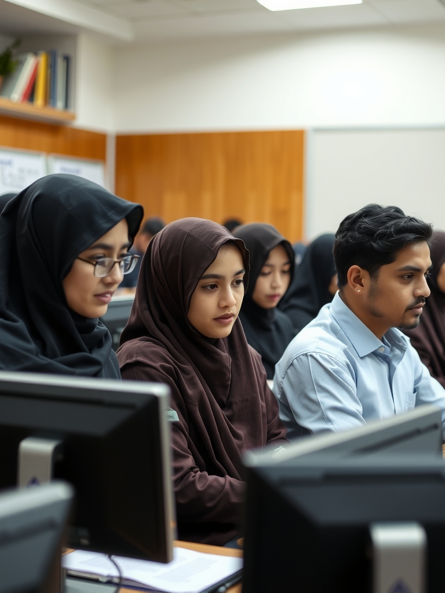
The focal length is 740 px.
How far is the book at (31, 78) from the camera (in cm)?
616.0
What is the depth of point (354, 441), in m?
1.071
